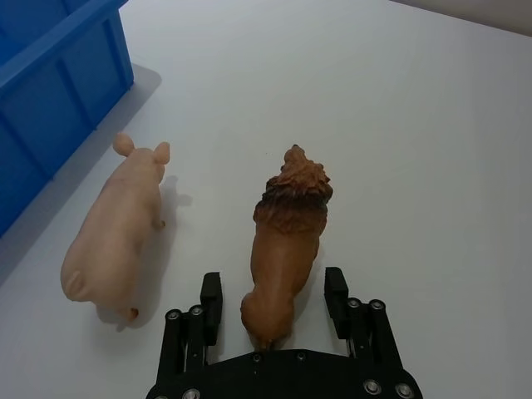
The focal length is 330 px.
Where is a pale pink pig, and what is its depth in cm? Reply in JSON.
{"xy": [117, 229], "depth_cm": 14.3}
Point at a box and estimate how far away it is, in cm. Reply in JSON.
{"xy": [50, 92], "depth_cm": 18.1}
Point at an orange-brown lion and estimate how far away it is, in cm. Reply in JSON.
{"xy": [287, 241], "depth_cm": 14.5}
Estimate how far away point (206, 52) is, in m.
0.301
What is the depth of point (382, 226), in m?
0.217
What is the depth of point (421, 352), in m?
0.174
